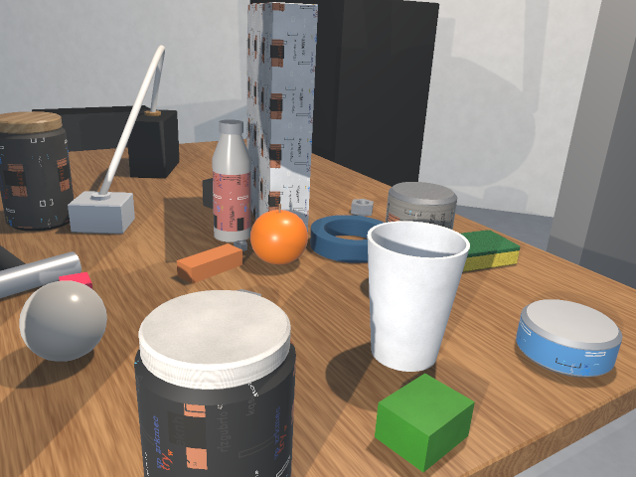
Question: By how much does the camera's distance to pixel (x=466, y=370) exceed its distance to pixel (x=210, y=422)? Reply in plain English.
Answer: by 20.7cm

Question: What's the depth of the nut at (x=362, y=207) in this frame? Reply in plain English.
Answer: I'd estimate 83.4cm.

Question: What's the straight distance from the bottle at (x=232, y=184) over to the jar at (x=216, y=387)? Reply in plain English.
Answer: Roughly 44.9cm.

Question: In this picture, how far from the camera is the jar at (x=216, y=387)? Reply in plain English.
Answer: Roughly 26.7cm from the viewpoint.

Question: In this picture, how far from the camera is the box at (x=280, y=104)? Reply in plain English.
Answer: Roughly 63.9cm from the viewpoint.

